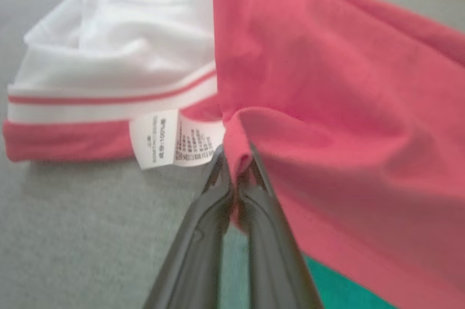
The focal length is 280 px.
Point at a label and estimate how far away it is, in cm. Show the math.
Location: (178, 141)
Edges: (175, 109), (179, 165)
Apparent size = sqrt((179 - 175)^2 + (165 - 109)^2) = 56 px
Physical size: about 2.6 cm
Distance = focal length * physical size / apparent size = 280 * 2.6 / 56 = 13.0 cm
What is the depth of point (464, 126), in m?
0.12
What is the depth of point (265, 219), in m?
0.07
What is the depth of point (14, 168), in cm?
15.0
